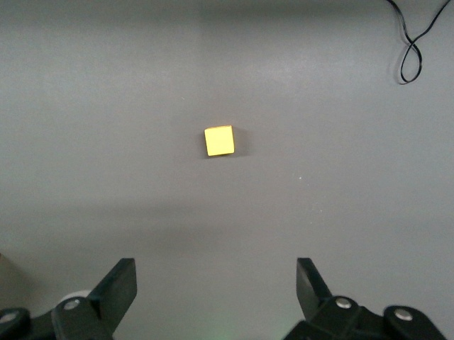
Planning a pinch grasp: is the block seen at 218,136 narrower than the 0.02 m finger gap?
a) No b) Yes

a) No

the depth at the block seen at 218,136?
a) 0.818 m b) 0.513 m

b) 0.513 m

